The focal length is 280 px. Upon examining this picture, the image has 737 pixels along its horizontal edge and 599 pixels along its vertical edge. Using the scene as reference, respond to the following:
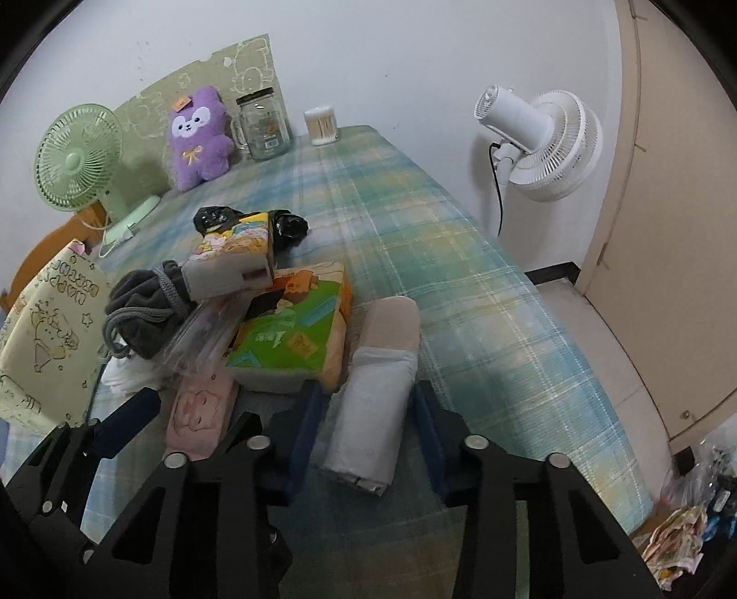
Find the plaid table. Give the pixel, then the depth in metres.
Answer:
[461, 258], 0.184 metres

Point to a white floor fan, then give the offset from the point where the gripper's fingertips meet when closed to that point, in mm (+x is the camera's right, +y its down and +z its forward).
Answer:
(539, 138), offset (351, -399, 282)

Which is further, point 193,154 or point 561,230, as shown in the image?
point 561,230

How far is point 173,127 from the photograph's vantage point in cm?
37.7

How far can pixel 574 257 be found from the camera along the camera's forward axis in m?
0.997

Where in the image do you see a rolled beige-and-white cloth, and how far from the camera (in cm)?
(378, 383), 11.7 cm

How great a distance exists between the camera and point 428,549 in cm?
8.2

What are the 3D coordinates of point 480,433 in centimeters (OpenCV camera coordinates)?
(5.0, 5.1, 11.0)

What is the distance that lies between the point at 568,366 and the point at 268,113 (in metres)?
0.556

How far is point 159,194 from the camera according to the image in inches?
20.57

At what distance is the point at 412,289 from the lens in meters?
0.171

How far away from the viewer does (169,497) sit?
4.8 cm

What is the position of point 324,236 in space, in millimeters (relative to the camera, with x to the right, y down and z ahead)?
(-34, -67, 226)

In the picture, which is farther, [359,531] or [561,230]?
[561,230]

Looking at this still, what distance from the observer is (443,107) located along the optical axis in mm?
522

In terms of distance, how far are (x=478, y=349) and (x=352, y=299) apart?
7.9 centimetres

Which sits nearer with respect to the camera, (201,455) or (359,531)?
(359,531)

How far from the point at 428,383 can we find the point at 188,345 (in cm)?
12.8

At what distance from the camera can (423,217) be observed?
0.224 meters

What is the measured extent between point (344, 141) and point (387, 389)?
0.479 m
